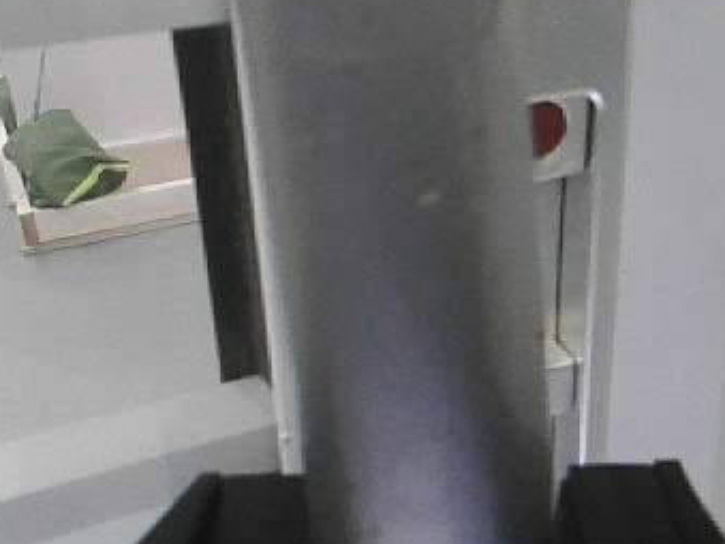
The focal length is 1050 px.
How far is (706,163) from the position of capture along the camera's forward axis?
272 millimetres

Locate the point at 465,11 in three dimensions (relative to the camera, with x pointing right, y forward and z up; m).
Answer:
(0.009, 0.088, 0.022)

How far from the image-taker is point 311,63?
3.50 inches

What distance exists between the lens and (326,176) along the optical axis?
9.2 cm

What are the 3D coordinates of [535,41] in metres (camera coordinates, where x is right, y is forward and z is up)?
(0.048, 0.287, 0.063)

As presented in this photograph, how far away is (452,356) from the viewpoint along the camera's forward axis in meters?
0.10

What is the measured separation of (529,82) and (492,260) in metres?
0.20

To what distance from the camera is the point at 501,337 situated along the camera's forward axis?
97 mm

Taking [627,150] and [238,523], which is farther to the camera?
[627,150]

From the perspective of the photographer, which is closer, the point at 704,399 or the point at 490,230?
the point at 490,230

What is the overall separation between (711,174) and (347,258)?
204 mm

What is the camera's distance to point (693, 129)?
0.27 meters

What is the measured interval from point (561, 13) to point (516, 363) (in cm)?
20.3

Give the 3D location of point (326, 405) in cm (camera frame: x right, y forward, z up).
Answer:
(-0.3, 9.8, -1.2)

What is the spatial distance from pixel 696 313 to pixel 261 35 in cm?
21.6

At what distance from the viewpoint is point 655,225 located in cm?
27.1

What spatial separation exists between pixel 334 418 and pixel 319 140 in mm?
26

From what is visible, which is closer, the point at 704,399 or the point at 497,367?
the point at 497,367

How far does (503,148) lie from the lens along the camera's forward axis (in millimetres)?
94

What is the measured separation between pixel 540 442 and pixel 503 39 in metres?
0.04

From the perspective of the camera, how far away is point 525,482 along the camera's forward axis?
10.2 cm
